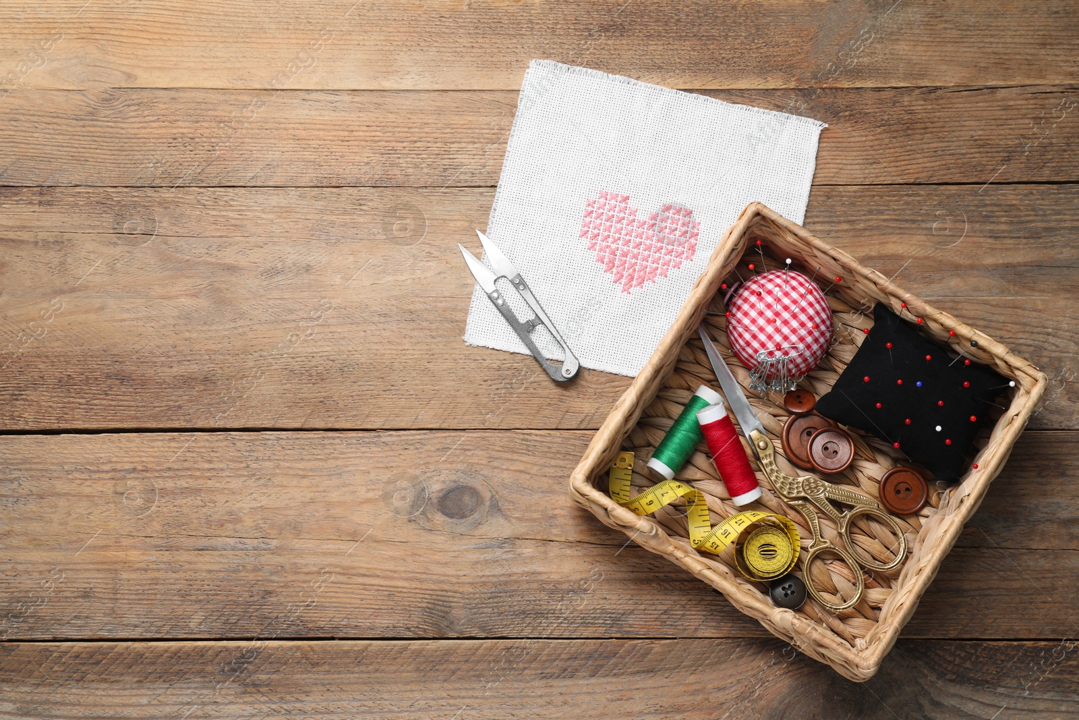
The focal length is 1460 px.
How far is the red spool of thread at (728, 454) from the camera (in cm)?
89.6
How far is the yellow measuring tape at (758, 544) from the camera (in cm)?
89.5
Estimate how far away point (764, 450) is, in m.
0.898
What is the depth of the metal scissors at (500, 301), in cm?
94.9
